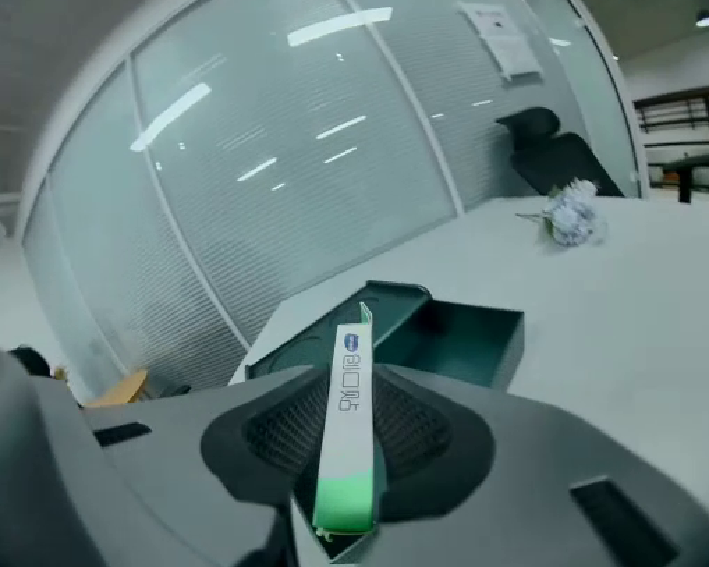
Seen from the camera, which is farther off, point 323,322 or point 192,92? Point 192,92
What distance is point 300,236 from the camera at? 810 mm
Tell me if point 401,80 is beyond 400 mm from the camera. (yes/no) Yes
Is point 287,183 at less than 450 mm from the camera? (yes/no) No
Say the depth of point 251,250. 815 mm
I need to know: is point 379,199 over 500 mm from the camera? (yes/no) Yes
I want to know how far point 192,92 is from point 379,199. 983 mm
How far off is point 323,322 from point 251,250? 653 mm
